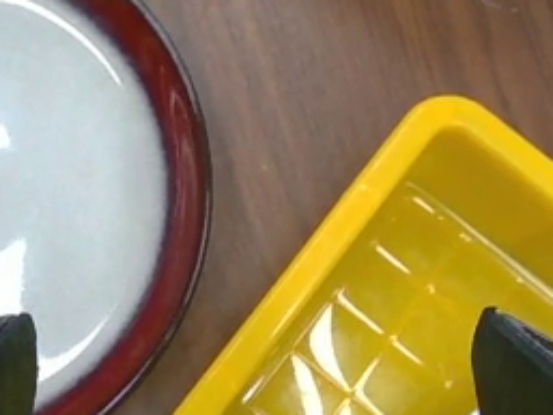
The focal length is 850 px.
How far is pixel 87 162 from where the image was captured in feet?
1.001

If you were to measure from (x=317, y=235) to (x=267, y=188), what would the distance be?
0.225ft

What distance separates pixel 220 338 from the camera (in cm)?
32.3

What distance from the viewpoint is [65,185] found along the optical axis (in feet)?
0.995

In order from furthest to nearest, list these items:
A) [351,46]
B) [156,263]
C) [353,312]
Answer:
[351,46] → [353,312] → [156,263]

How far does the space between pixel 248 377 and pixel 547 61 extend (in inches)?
7.69

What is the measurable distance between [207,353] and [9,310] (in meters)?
0.075

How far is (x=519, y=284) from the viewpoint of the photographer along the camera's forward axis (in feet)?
1.108

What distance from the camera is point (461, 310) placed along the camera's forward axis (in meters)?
0.333

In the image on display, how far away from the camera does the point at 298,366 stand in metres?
0.321

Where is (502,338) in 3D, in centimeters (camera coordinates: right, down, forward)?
(3.6, 2.1, 13.4)

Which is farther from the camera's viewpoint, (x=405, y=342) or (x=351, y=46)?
(x=351, y=46)

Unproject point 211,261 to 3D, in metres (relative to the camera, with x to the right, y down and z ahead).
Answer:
(-0.025, 0.021, 0.329)

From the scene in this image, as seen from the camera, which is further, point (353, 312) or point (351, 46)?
point (351, 46)

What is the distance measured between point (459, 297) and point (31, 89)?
0.182m

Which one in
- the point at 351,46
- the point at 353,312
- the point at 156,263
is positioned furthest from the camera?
the point at 351,46

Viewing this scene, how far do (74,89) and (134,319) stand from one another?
0.087 metres

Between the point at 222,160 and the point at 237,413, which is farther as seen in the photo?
the point at 222,160

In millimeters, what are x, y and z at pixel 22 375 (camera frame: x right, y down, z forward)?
(-42, 28, 139)

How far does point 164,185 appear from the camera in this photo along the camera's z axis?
0.304m

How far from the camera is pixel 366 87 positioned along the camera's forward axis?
1.149ft

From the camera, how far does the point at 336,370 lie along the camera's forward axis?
323 millimetres

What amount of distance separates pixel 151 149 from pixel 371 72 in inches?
4.00
